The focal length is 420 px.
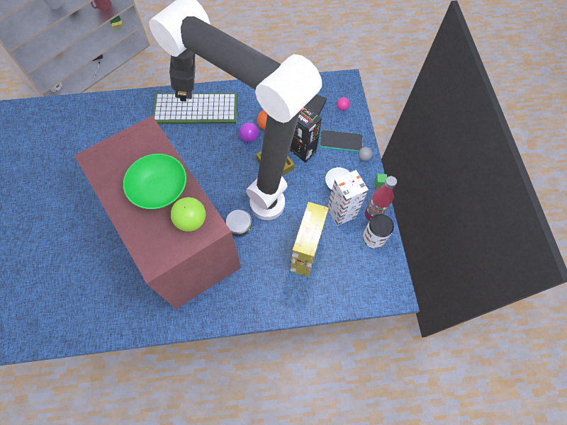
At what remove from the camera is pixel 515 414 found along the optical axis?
6.149 feet

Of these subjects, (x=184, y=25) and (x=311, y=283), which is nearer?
(x=184, y=25)

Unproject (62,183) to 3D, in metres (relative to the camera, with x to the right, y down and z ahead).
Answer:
(-0.744, -0.099, 1.403)

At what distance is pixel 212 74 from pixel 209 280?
179.0cm

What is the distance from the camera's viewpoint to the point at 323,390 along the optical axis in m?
1.90

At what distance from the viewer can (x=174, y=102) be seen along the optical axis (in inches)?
60.07

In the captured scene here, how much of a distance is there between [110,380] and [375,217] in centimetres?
145.8

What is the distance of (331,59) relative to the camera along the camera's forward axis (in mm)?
2693

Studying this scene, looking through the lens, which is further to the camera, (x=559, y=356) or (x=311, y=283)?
(x=559, y=356)

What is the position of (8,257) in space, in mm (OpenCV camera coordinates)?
(-855, 140, 1297)

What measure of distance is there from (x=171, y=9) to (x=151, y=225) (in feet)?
1.58

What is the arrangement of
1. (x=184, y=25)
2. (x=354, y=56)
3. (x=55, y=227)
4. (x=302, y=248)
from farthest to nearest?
1. (x=354, y=56)
2. (x=55, y=227)
3. (x=302, y=248)
4. (x=184, y=25)

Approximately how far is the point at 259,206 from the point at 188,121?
451 millimetres

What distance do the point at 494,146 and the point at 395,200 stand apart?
933 millimetres

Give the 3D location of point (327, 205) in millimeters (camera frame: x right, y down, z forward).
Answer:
(144, -22, 1359)

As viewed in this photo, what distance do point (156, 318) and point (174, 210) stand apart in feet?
1.43

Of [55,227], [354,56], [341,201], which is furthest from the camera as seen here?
[354,56]

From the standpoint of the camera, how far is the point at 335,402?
6.175ft

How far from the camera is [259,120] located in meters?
1.45

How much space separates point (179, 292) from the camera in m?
1.14

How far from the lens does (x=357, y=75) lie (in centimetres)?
160.8

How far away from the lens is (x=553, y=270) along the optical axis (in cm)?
104.6
